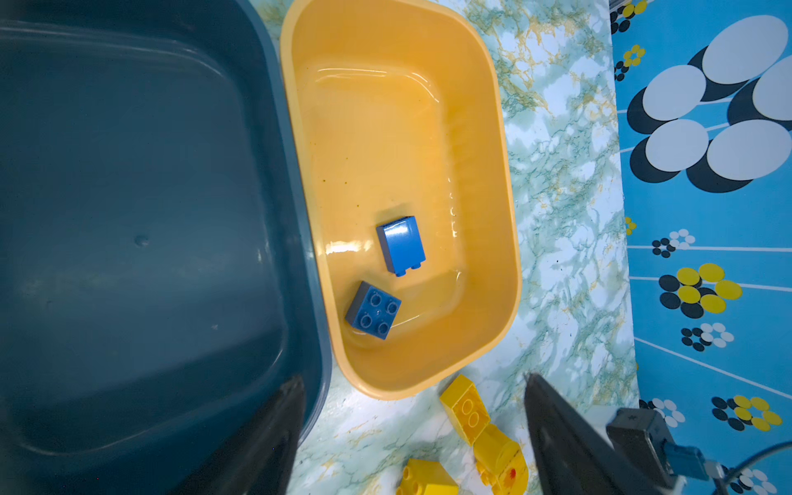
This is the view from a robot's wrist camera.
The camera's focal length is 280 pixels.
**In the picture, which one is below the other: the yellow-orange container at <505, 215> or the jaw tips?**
The jaw tips

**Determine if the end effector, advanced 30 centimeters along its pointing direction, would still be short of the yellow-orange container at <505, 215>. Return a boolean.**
False

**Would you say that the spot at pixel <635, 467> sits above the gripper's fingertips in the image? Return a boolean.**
False

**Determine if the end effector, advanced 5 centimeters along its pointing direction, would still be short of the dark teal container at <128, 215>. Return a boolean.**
True

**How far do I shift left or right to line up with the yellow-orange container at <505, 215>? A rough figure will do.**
0.08 meters to the right

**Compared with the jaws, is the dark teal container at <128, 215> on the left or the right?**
Left

